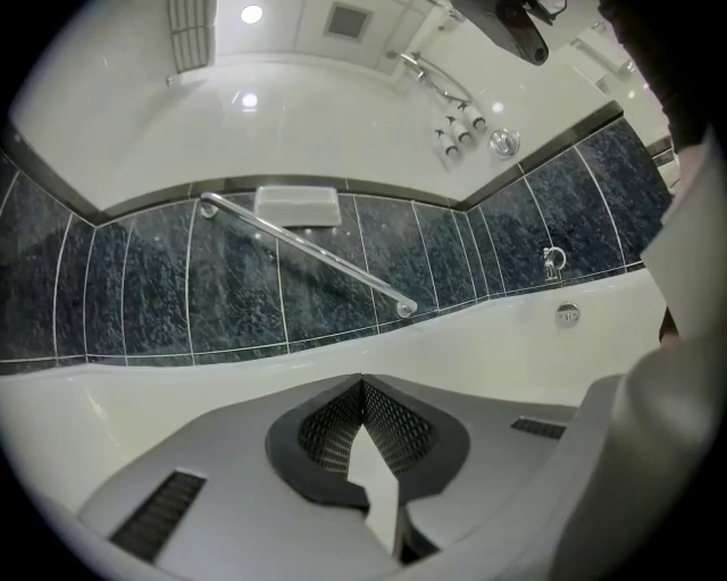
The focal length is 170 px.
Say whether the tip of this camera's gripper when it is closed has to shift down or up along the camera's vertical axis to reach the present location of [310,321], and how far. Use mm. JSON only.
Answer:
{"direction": "down", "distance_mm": 28}

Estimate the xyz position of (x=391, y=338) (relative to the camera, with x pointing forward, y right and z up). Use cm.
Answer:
(42.7, 8.5, -13.3)

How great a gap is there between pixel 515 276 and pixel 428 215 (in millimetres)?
420

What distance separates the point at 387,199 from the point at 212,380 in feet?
2.280

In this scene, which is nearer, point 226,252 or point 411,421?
point 411,421

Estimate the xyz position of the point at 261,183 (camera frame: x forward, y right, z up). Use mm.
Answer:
(398, -268, 290)

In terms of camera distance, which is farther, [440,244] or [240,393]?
[440,244]

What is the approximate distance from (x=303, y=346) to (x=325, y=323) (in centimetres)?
7.3

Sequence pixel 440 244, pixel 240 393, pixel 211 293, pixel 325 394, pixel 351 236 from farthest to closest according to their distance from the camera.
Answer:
pixel 440 244
pixel 351 236
pixel 211 293
pixel 240 393
pixel 325 394

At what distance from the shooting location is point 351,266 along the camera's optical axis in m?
0.361

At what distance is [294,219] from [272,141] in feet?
1.107

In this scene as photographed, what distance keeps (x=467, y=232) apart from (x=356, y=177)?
535mm

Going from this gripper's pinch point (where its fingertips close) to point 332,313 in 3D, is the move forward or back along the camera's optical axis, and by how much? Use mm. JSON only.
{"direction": "forward", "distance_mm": 303}

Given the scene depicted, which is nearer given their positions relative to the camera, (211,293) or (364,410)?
(364,410)

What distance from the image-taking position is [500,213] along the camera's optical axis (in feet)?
1.796

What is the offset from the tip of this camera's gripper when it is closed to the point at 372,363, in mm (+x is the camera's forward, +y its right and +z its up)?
(268, 24, -124)

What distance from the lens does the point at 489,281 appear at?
647 mm

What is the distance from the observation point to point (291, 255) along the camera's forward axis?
402 mm

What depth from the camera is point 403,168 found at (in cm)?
60.1

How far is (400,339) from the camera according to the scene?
42.2 cm

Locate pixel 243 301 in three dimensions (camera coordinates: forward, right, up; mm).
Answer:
(346, -259, -32)

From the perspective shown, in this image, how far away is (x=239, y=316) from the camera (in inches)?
13.29

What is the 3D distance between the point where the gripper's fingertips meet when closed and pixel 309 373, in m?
0.284

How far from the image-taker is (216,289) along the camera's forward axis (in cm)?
32.7

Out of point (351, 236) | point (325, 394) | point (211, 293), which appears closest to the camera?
point (325, 394)

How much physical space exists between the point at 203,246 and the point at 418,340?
0.591m

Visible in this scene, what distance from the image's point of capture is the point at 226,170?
14.41 inches
